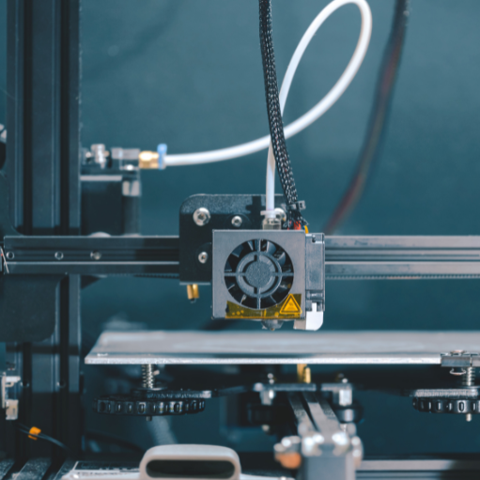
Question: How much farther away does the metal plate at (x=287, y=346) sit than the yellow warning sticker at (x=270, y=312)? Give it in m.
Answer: 0.068 m

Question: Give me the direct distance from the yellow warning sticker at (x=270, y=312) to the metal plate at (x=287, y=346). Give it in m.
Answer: 0.073 m

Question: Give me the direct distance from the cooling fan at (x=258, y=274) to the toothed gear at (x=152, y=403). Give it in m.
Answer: 0.088 m

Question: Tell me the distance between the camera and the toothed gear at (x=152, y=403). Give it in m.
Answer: 0.317 m

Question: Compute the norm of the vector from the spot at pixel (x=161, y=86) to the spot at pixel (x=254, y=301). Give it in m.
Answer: 0.238 m

